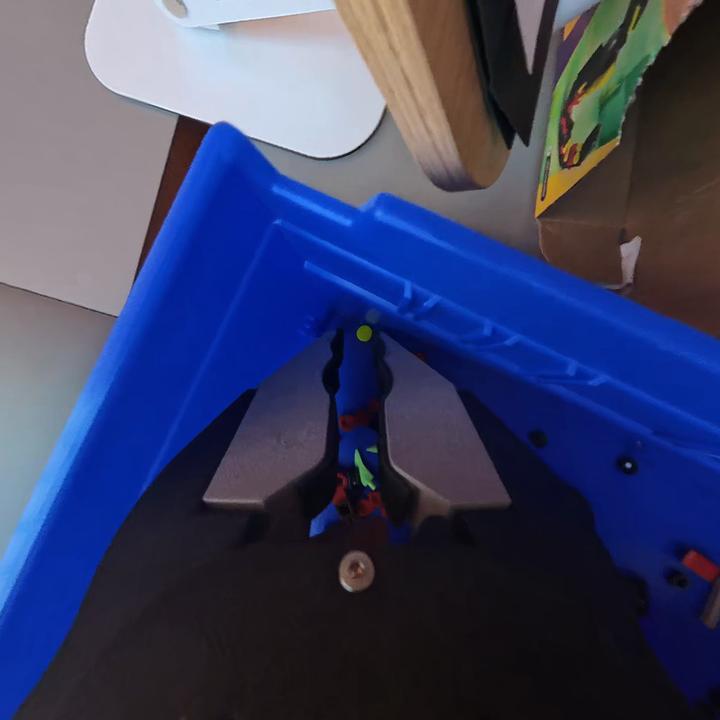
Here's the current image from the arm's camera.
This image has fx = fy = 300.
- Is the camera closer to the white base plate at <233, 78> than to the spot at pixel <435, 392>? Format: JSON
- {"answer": false}
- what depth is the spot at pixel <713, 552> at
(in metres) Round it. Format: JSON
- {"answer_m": 0.14}
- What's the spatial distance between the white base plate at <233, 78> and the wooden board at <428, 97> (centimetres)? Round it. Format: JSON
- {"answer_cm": 17}
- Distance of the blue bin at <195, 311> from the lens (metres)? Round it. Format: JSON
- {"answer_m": 0.07}
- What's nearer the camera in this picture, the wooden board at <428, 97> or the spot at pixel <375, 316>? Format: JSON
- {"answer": "wooden board at <428, 97>"}
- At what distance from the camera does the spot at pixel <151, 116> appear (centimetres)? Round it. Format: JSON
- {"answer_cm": 17}
